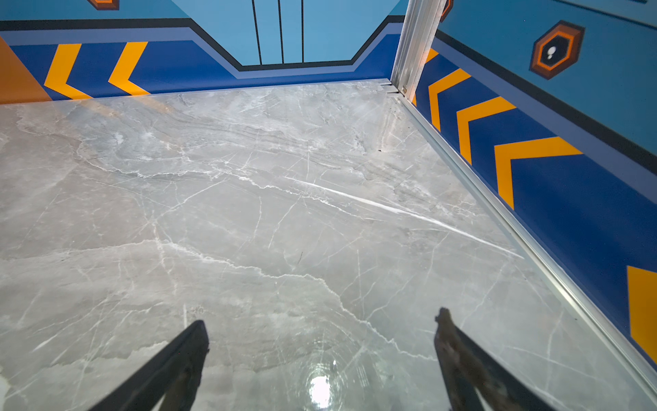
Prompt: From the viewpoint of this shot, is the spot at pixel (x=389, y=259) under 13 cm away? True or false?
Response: False.

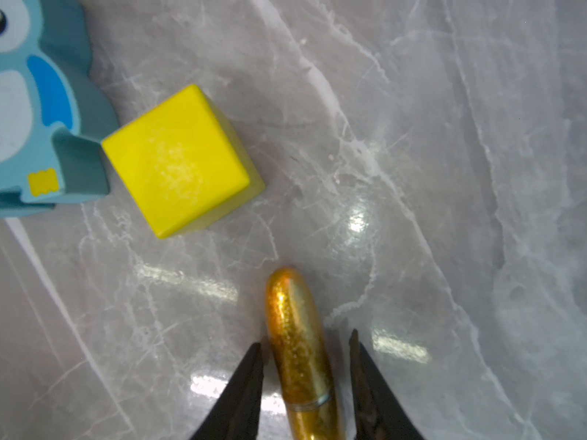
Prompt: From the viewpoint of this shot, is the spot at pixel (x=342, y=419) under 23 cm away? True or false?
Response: True.

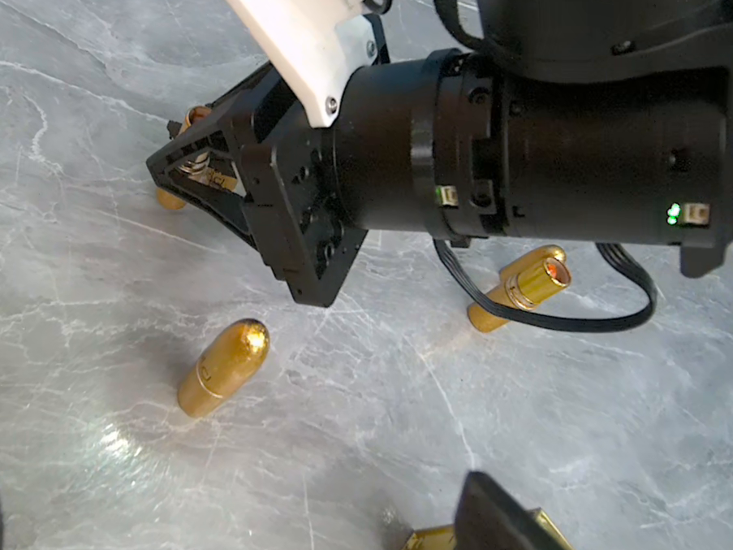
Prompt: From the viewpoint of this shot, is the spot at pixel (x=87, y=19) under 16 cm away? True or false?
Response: False.

